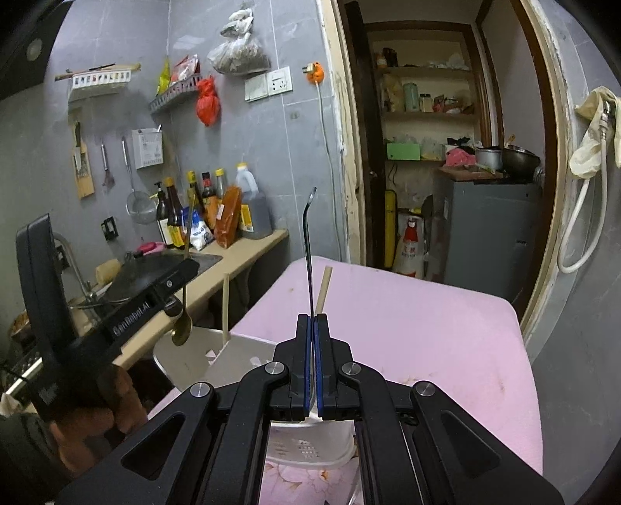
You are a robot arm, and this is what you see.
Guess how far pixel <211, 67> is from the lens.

63 cm

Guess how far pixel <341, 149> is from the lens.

64 cm

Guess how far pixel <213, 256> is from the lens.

69 cm

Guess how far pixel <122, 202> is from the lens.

70 cm

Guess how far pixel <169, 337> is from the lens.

20 cm

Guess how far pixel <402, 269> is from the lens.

165 cm

